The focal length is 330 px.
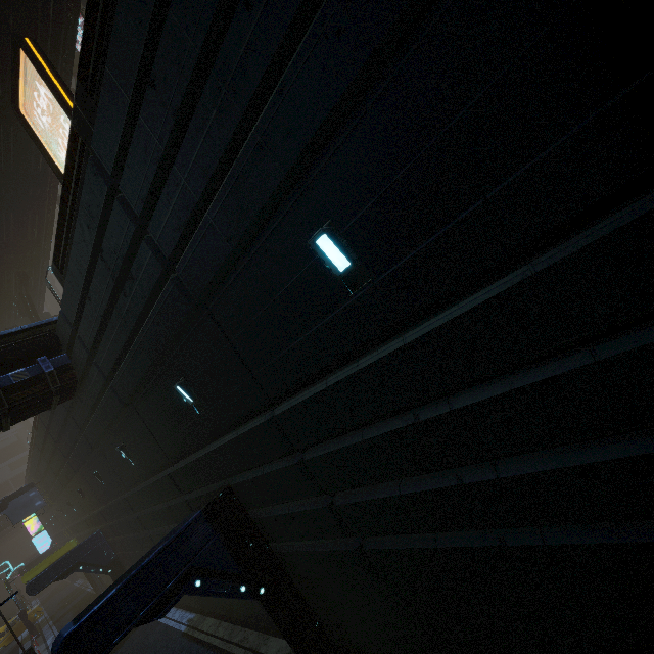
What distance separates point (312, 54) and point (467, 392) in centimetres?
397

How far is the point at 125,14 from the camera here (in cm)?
449

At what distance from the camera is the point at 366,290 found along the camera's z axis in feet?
13.7

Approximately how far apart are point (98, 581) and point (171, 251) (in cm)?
3434

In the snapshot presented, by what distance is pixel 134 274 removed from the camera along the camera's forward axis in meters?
6.80

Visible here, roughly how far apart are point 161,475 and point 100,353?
424 centimetres

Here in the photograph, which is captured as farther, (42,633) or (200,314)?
(42,633)

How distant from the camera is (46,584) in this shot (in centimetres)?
1706

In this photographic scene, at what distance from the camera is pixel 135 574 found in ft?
19.9

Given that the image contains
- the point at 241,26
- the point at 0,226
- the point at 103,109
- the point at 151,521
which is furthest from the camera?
the point at 0,226

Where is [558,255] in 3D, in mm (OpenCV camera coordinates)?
(1984, -609, 2803)

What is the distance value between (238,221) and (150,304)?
3.58 meters

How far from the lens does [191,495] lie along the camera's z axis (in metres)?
9.54

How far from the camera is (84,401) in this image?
1198cm

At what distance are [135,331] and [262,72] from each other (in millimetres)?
6420

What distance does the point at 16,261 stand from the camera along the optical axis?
2266 cm

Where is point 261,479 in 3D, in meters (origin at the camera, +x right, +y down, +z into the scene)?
(-1.39, 3.21, 6.88)

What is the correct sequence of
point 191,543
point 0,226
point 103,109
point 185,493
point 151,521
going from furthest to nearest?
1. point 0,226
2. point 151,521
3. point 185,493
4. point 191,543
5. point 103,109

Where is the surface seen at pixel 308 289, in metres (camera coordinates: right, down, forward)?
(-0.27, -0.53, 4.68)

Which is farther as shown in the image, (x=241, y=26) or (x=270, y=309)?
(x=270, y=309)

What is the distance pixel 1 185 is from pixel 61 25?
9.14 meters

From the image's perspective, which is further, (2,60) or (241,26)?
(2,60)

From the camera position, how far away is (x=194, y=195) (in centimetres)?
498
